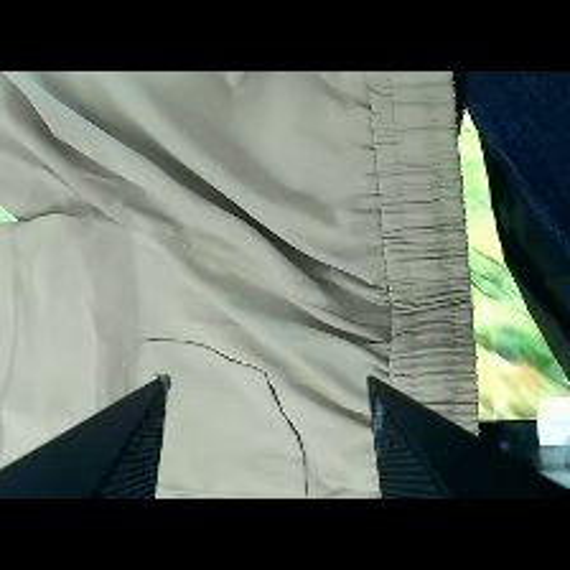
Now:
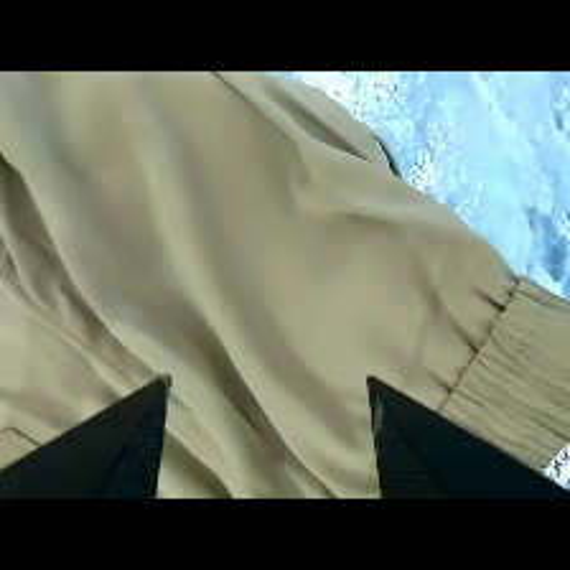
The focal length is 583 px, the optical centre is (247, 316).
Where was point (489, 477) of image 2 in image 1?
on the gripper
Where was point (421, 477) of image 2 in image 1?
on the gripper
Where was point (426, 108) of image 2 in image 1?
out of view
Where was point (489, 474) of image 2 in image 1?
on the gripper
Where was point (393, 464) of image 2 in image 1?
on the gripper
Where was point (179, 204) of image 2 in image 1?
[151, 125]
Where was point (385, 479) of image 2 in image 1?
on the gripper
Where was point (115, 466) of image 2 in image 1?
on the gripper
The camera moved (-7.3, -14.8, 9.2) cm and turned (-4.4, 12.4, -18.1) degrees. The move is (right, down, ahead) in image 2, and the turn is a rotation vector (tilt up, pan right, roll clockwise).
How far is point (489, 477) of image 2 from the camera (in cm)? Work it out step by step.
Same point in image 1: it moves with the camera, so can't triangulate
Depth by eye ≈ 10.6 cm
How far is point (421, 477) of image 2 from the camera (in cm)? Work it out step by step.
Same point in image 1: it moves with the camera, so can't triangulate
Depth by eye ≈ 12.3 cm
